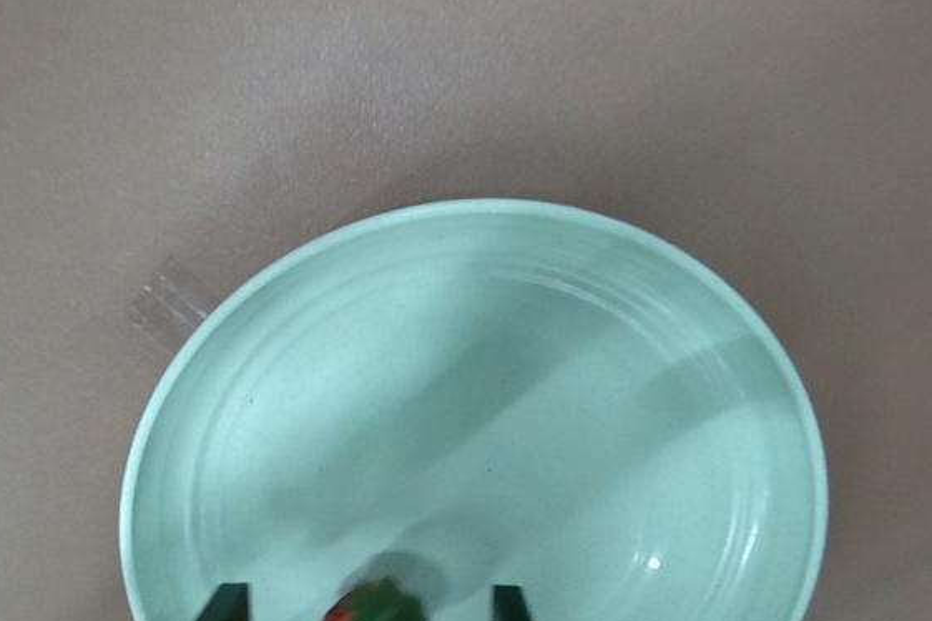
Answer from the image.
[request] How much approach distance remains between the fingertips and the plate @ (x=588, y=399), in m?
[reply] 0.028 metres
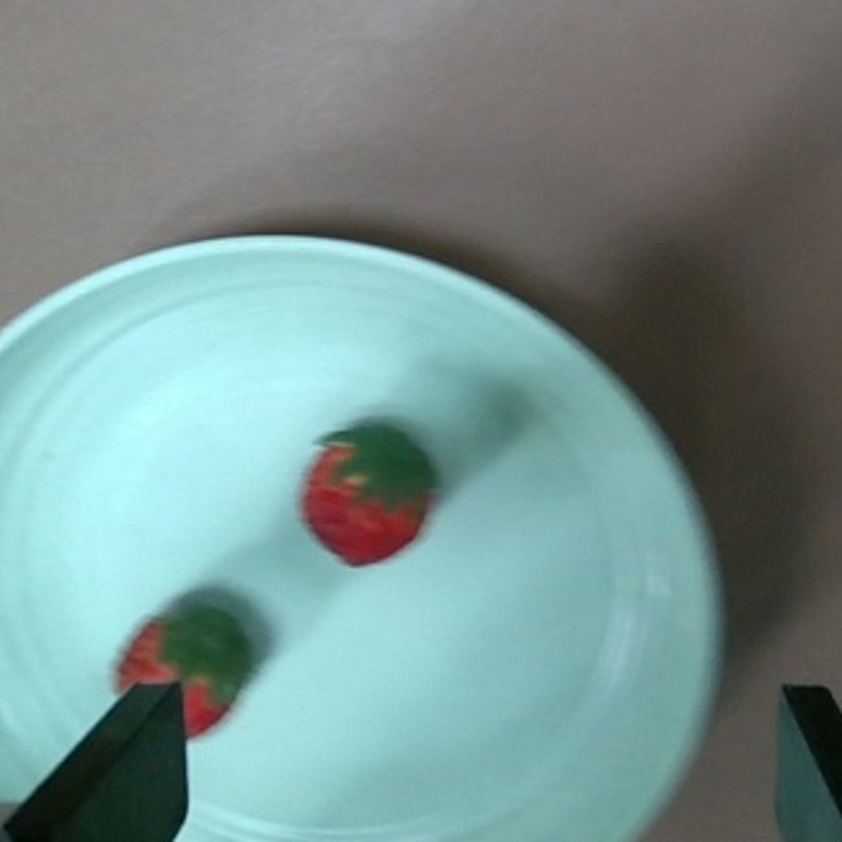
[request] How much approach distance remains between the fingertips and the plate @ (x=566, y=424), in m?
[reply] 0.076 metres
